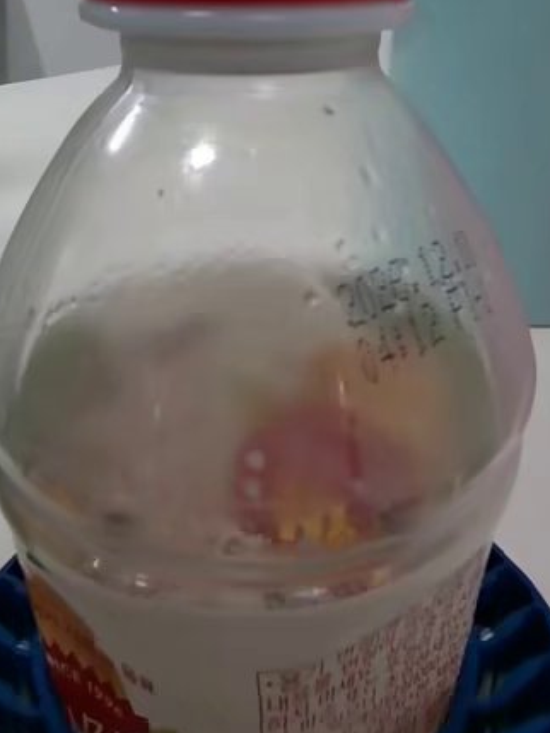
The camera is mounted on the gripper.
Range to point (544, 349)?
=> Approximately 0.337 m.
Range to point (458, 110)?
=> Approximately 0.304 m.
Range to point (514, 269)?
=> Approximately 0.334 m.
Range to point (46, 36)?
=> Approximately 1.259 m.
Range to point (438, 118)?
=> Approximately 0.314 m.
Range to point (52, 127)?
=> Approximately 0.622 m.
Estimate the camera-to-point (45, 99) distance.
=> Approximately 0.700 m.
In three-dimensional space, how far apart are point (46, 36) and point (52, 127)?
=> Approximately 0.798 m.
